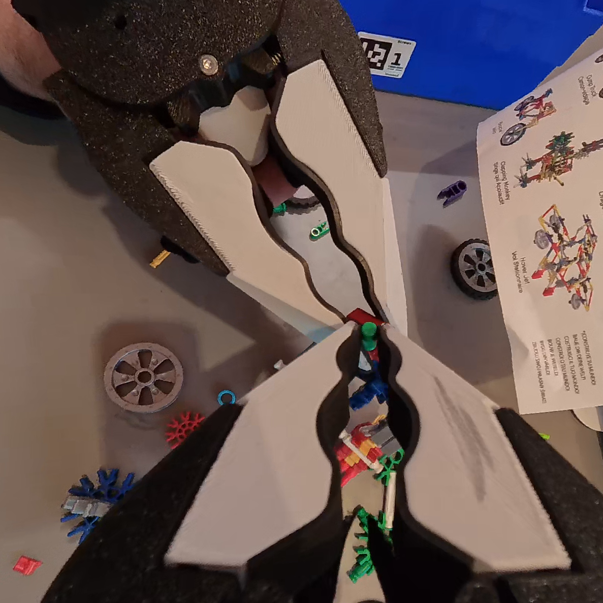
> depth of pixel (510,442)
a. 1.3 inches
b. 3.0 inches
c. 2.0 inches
b.
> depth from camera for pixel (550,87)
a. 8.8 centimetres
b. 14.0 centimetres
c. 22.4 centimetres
c.
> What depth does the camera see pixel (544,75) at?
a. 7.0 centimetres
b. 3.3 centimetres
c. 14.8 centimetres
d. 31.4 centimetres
d.
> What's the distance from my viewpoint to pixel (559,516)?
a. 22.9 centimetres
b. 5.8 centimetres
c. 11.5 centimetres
b.
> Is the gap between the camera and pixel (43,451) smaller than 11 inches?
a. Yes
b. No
a.
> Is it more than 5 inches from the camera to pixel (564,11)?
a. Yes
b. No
a.
